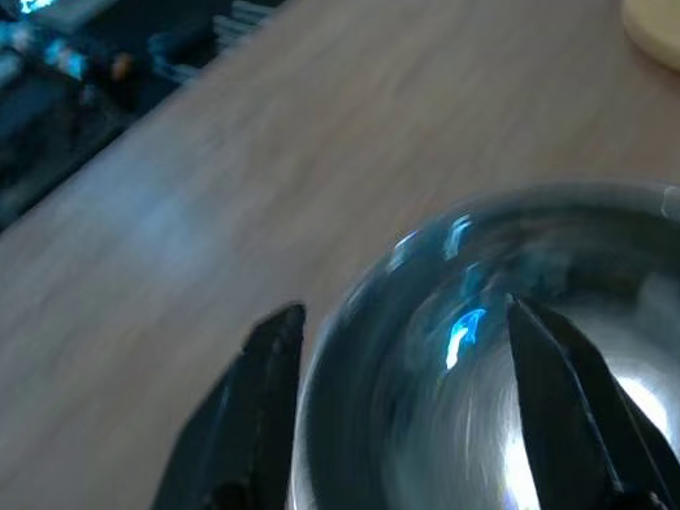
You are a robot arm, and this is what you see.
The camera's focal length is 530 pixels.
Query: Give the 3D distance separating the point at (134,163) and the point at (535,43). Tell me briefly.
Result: Around 0.304 meters.
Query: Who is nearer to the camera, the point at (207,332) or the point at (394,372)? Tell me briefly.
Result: The point at (394,372), I think.
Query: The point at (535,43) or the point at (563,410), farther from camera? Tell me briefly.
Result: The point at (535,43) is further away.
